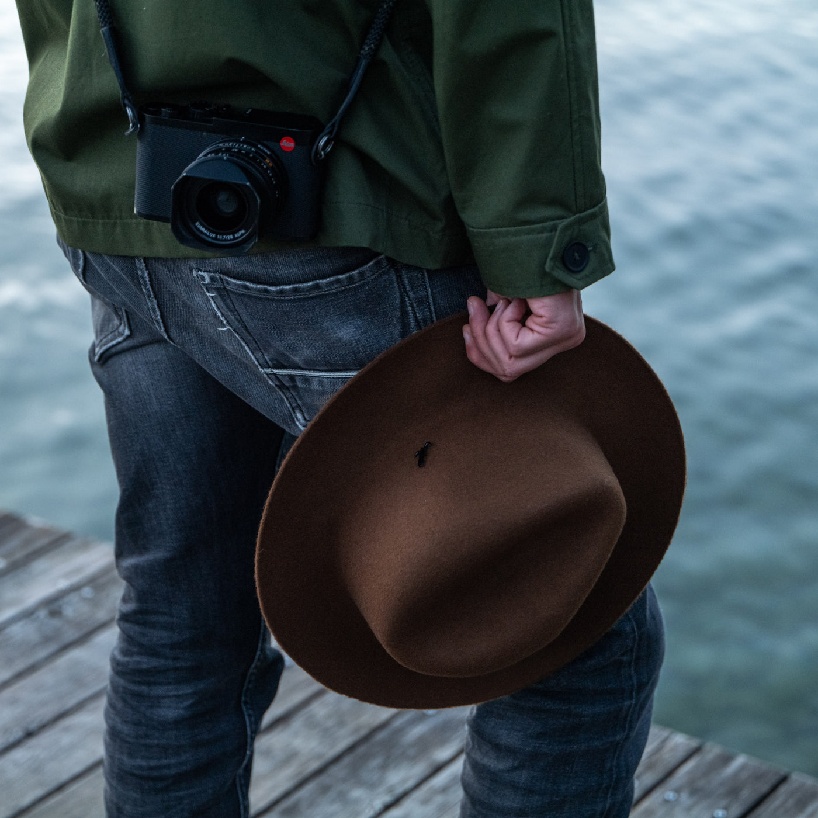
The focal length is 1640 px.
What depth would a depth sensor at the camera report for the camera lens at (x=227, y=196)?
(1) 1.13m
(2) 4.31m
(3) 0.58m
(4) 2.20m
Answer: 1
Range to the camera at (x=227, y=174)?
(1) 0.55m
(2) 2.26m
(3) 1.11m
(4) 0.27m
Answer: 3
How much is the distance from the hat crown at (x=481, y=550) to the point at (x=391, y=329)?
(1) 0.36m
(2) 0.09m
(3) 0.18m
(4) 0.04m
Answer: 3
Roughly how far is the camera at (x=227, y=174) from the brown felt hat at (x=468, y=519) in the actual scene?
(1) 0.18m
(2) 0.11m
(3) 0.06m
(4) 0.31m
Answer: 4
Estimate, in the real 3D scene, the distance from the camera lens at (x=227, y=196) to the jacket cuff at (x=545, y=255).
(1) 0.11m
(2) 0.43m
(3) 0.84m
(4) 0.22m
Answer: 4
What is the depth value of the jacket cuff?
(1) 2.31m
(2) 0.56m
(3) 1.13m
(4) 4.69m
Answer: 3
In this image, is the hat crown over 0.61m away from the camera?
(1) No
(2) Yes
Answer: 2
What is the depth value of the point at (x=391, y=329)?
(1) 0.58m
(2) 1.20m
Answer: 2
